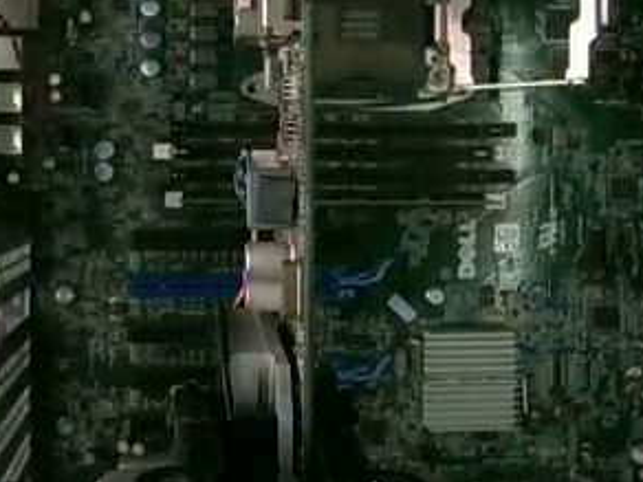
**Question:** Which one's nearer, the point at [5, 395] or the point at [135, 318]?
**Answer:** The point at [5, 395]

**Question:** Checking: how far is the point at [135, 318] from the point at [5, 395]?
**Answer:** 77 mm

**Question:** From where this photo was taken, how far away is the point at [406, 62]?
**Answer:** 387 mm

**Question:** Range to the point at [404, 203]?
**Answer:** 393 mm

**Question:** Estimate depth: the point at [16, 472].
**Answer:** 342 mm

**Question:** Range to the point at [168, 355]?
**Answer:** 386 mm

